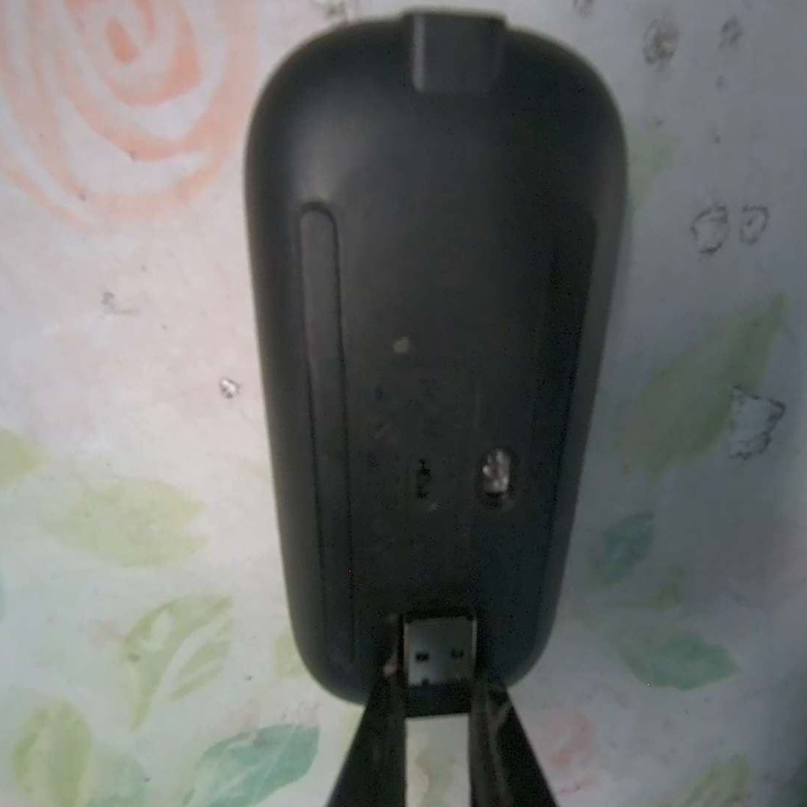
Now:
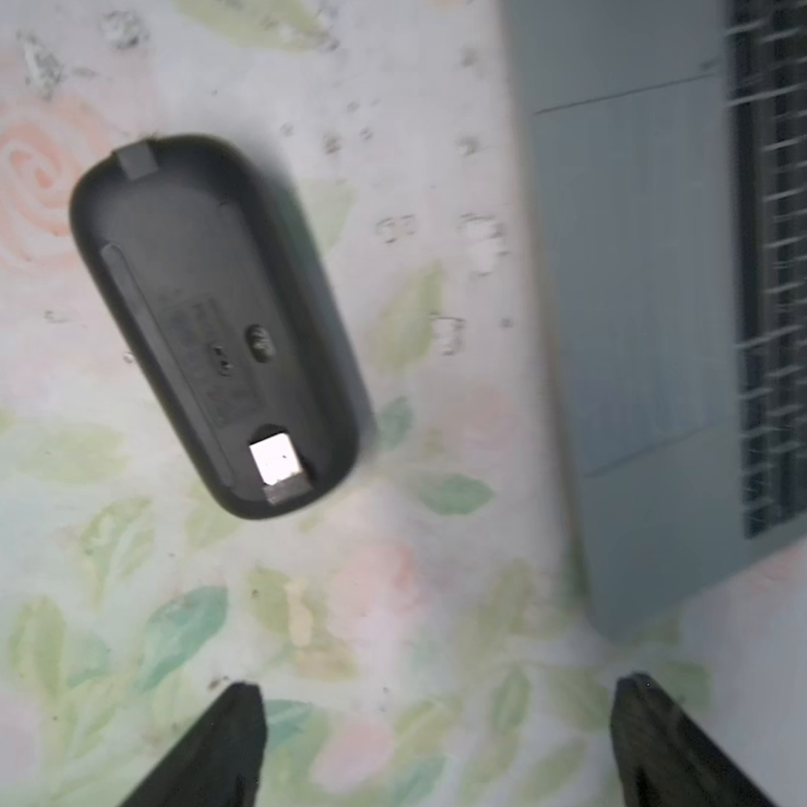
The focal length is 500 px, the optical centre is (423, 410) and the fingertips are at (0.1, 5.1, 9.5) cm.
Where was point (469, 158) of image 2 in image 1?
out of view
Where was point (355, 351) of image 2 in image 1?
[594, 432]
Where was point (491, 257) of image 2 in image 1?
out of view
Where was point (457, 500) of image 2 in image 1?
[679, 669]
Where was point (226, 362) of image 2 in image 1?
[430, 483]
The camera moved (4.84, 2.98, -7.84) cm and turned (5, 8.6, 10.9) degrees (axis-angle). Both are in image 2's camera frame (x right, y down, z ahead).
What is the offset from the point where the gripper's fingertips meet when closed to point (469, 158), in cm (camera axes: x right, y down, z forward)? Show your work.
In image 1: out of view, so can't triangulate
Estimated depth ≈ 19.1 cm
Right of the camera ≈ 1.7 cm
Down from the camera ≈ -9.0 cm
From the fingertips = (right, down, depth) − fingertips = (1.7, -9.0, 19.1) − (0.1, 5.1, 9.5) = (1.6, -14.1, 9.6) cm
Would closing now pinch that exact spot? no
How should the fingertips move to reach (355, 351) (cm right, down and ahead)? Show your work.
In image 1: (594, 432)
Lens distortion: small
With the camera's turn undone = (594, 432) rotated by (-5, -8.6, -10.9) degrees = (520, 449)
Disparity in x = 520 − 355 = 165 px
Pixels from centre = 520 − 423 = 97 px
Depth = (focal length × move right − pixels from centre × move ahead) / disparity = (500 × 4.84 − 97 × (-7.84)) / 165 = (2420 − (-760.48)) / 165 = 3180.48 / 165 = 19.3 cm
Right of the camera ≈ -2.6 cm
Down from the camera ≈ -2.1 cm
From the fingertips = (right, down, depth) − fingertips = (-2.6, -2.1, 19.3) − (0.1, 5.1, 9.5) = (-2.7, -7.2, 9.8) cm
Would closing now pinch that exact spot? no
